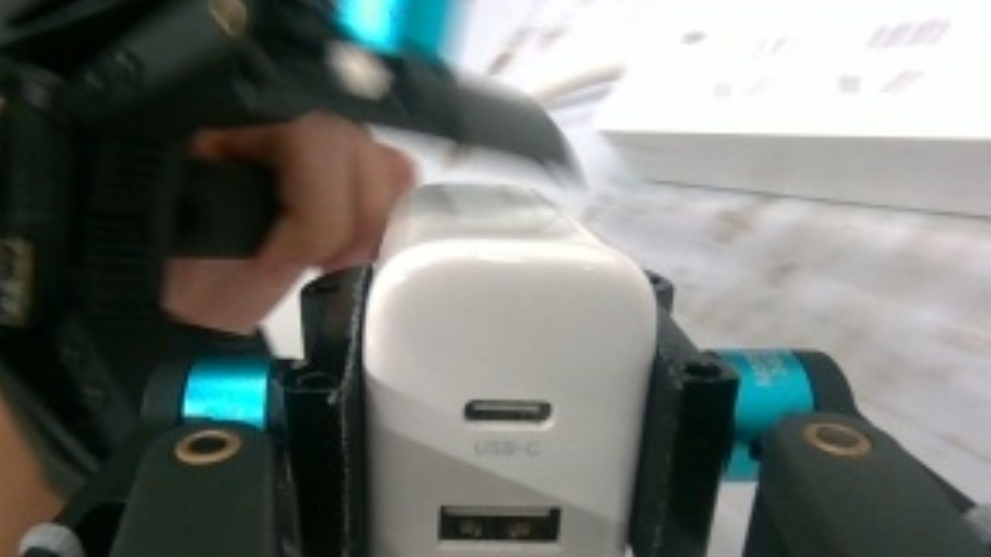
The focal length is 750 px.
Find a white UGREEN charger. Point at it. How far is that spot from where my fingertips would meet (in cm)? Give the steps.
Where the fingertips would meet: at (478, 408), depth ≈ 11.2 cm
White UGREEN charger: at (507, 353), depth ≈ 8.4 cm
Forward = object depth - fingertip depth = 8.4 - 11.2 = -2.8 cm
Right of the fingertips ≈ 0.1 cm
Down from the fingertips ≈ -0.8 cm
Total distance = √(forward² + right² + down²) = √((-2.8)² + 0.1² + (-0.8)²) = 2.9 cm
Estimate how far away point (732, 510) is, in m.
0.183
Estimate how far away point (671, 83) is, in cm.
24.1
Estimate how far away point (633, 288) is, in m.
0.082
